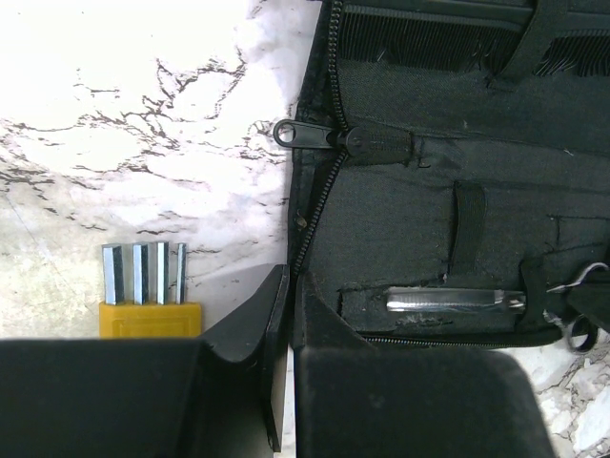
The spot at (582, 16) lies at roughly 15 cm from the camera.
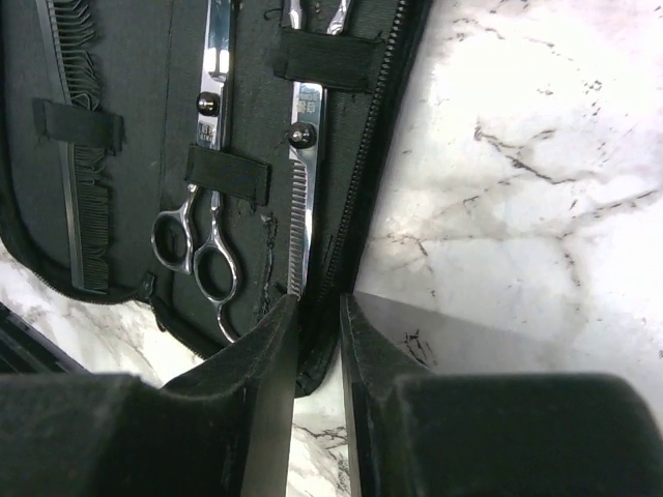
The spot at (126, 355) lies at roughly 25 cm from the camera.
